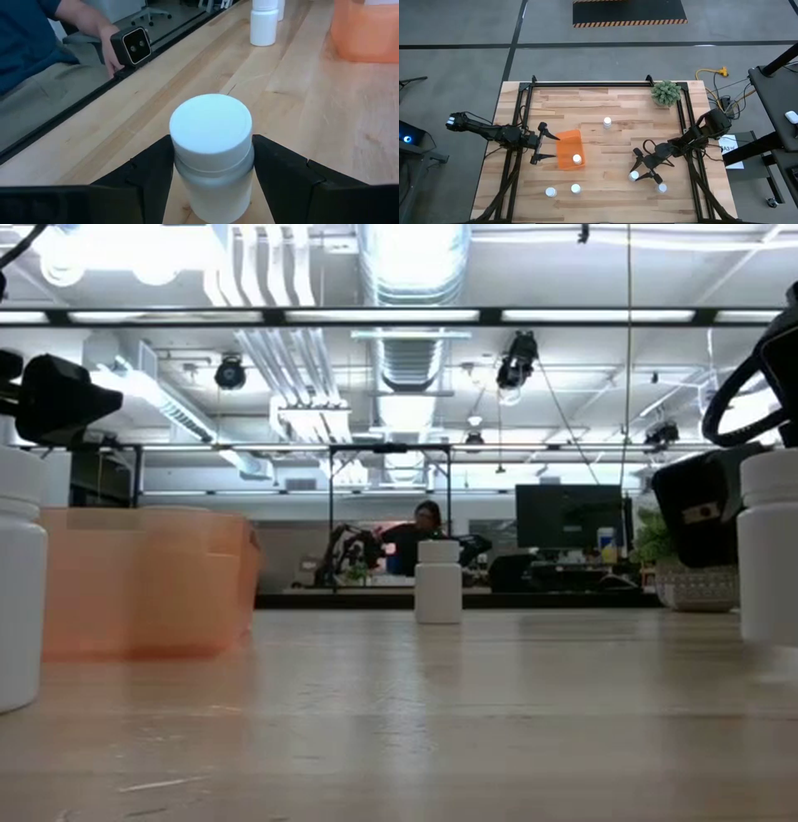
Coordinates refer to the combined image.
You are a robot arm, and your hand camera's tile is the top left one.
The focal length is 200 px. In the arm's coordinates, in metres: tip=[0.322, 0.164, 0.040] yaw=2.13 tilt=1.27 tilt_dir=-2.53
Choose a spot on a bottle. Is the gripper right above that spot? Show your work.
Bottle: pixel (212, 156)
Where the gripper would land: (217, 145)
Error right in the image ≈ -0.002 m
Error up in the image ≈ -0.016 m
Image right, in the arm's axes = (cos(yaw), sin(yaw)) = (cos(2.13), sin(2.13)) = (-0.531, 0.848)
Image up, in the arm's axes = (-sin(yaw), cos(yaw)) = (-0.848, -0.531)
Move = error right × image right + error up × image up = -0.002 × (-0.531, 0.848) + (-0.016) × (-0.848, -0.531) = (0.015, 0.007) m
Goal = tip + move = (0.322, 0.164) + (0.015, 0.007) = (0.337, 0.171) m
Distance to move = √(0.015² + 0.007²) = 0.017 m
Lined up (within 0.02 m)? 0.017 < 0.02, so yes
